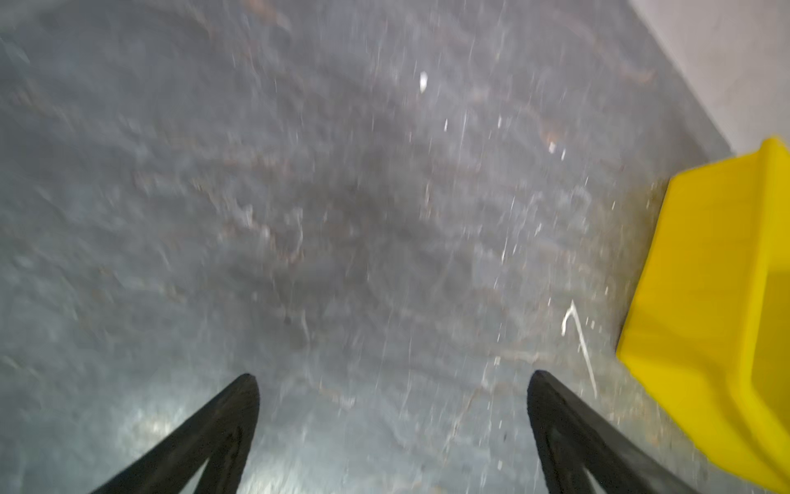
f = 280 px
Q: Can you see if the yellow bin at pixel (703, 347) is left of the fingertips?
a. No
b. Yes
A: a.
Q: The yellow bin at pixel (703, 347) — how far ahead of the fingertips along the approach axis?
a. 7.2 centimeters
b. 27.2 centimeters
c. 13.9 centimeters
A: a.
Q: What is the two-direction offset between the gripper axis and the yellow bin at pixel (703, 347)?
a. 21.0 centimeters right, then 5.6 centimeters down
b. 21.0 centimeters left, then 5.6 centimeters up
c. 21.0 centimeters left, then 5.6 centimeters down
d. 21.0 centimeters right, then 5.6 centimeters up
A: a.
